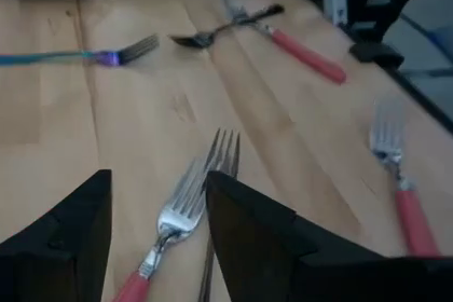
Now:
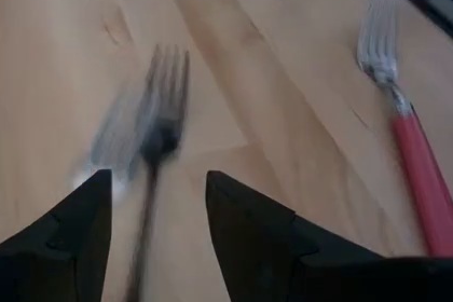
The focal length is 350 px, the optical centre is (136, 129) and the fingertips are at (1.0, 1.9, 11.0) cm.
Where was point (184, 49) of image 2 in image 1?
[236, 132]
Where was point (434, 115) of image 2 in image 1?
[431, 193]
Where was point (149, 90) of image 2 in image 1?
[209, 163]
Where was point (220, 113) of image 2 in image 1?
[262, 182]
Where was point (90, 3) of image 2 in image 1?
[163, 90]
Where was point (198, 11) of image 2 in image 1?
[244, 100]
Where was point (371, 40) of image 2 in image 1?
[380, 131]
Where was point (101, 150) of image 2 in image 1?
[178, 203]
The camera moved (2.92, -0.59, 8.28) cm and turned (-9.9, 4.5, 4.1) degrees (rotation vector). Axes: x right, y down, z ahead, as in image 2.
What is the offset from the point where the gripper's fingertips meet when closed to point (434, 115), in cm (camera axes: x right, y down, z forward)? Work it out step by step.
Match in image 1: (431, 193)
Lens distortion: small
Without the rotation = (431, 193) rotated by (9.9, -4.5, -4.1) degrees = (385, 111)
Parallax in x = 385 - 434 = -49 px
Pixels from centre = 385 - 136 = 249 px
Depth = (focal length * move right - pixels from centre * move ahead) / parallax = (350 * 2.92 - 249 * 8.28) / (-49) = (1022 - 2061.72) / (-49) = -1039.72 / (-49) = 21.2 cm
Right of the camera ~ 18.3 cm
Down from the camera ~ -0.8 cm
Offset = (right, down, depth) - fingertips = (18.3, -0.8, 21.2) - (1.0, 1.9, 11.0) = (17.3, -2.7, 10.2) cm
Between the fingers? no
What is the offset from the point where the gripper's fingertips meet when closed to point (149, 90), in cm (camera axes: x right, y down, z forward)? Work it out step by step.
Match in image 1: (209, 163)
Lens distortion: small
Without the rotation = (209, 163) rotated by (9.9, -4.5, -4.1) degrees = (181, 98)
Parallax in x = 181 - 149 = 32 px
Pixels from centre = 181 - 136 = 45 px
Depth = (focal length * move right - pixels from centre * move ahead) / parallax = (350 * 2.92 - 45 * 8.28) / 32 = (1022 - 372.6) / 32 = 649.4 / 32 = 20.3 cm
Right of the camera = (x - centre x) * depth / focal length = (149 - 136) * 20.3 / 350 = 0.8 cm
Down from the camera = (y - centre y) * depth / focal length = (90 - 129) * 20.3 / 350 = -2.3 cm
Offset = (right, down, depth) - fingertips = (0.8, -2.3, 20.3) - (1.0, 1.9, 11.0) = (-0.2, -4.2, 9.3) cm
Between the fingers? no
